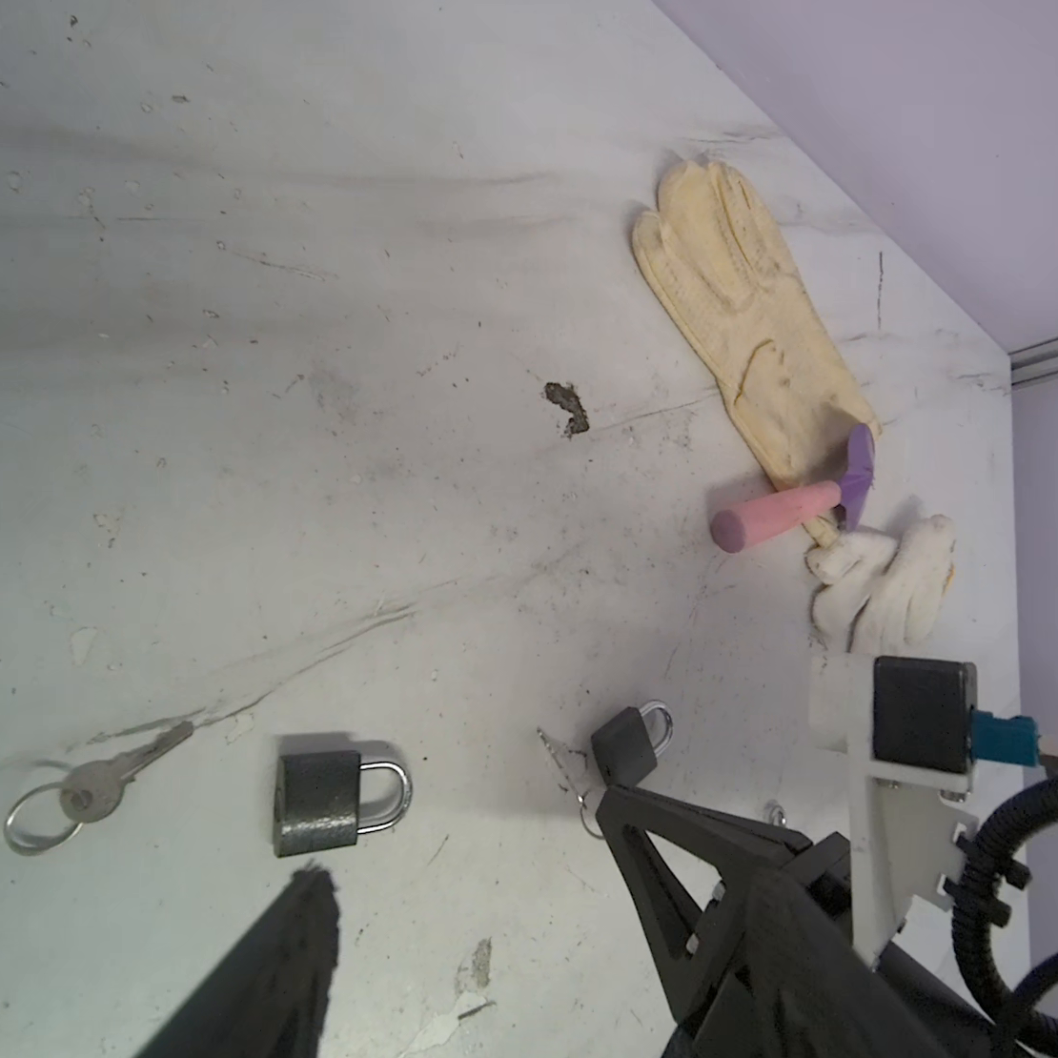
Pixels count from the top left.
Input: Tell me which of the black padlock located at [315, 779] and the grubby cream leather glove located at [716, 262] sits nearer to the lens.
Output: The nearer one is the black padlock.
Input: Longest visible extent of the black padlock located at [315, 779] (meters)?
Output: I make the black padlock located at [315, 779] about 0.055 meters.
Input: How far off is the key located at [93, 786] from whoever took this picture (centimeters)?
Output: It's about 20.5 centimeters away.
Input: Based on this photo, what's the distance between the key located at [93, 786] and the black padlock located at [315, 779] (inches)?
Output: Roughly 2.6 inches.
